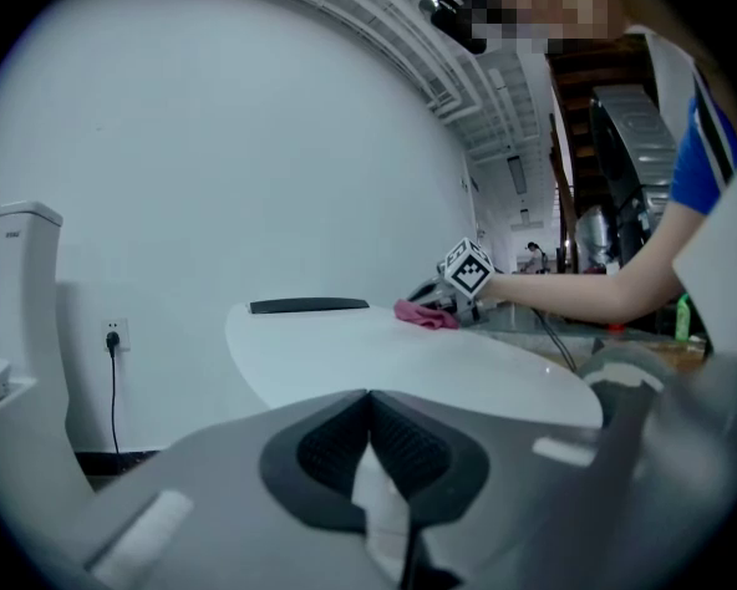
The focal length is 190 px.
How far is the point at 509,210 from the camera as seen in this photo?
3.687 metres

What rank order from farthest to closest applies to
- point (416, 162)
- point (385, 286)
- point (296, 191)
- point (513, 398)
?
point (416, 162), point (385, 286), point (296, 191), point (513, 398)

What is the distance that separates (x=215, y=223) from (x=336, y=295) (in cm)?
48.2

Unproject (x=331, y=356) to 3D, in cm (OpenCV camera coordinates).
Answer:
(-3.8, 6.5, 18.9)

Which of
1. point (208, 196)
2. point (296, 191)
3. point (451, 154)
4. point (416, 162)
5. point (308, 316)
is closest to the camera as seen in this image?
point (308, 316)

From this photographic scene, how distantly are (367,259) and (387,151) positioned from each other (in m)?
0.727

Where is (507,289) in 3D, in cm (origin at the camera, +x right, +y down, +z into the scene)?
(26.5, -1.1, 31.2)

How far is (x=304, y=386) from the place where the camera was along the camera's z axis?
0.132 meters

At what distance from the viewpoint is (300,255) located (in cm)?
62.7

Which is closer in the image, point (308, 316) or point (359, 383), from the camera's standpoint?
point (359, 383)

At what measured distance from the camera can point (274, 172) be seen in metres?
0.547

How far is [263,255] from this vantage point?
0.539m

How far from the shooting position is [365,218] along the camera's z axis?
83.3cm

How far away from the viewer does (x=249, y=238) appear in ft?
1.669

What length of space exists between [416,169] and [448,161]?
0.871 metres

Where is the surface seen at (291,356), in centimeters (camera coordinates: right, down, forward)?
(-7.9, 6.4, 18.0)

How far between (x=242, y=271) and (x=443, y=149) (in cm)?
215.4

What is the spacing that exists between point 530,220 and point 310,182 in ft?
18.439

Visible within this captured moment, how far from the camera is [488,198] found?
107.85 inches

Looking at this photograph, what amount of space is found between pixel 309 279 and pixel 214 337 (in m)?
0.358

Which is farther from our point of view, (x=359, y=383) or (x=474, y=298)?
(x=474, y=298)

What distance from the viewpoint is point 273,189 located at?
1.802 ft

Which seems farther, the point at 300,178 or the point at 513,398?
the point at 300,178
